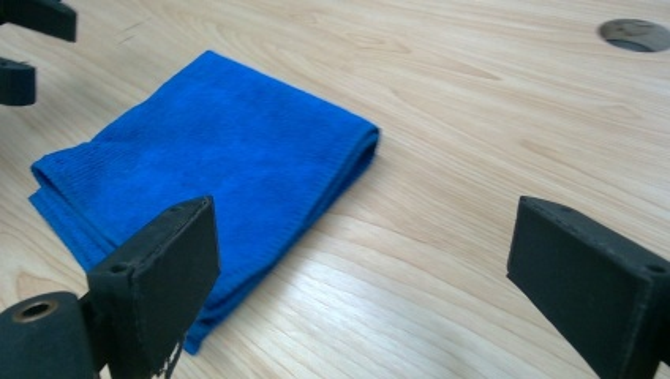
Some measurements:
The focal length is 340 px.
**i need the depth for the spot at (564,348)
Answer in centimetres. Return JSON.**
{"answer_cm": 13.5}

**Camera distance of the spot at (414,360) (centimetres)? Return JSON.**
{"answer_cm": 13.7}

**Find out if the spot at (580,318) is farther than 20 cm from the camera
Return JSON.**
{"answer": false}

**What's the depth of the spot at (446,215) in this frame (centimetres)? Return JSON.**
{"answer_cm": 17.8}

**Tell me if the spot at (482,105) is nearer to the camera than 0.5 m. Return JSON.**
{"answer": true}

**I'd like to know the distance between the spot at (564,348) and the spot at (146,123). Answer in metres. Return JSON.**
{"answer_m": 0.244}

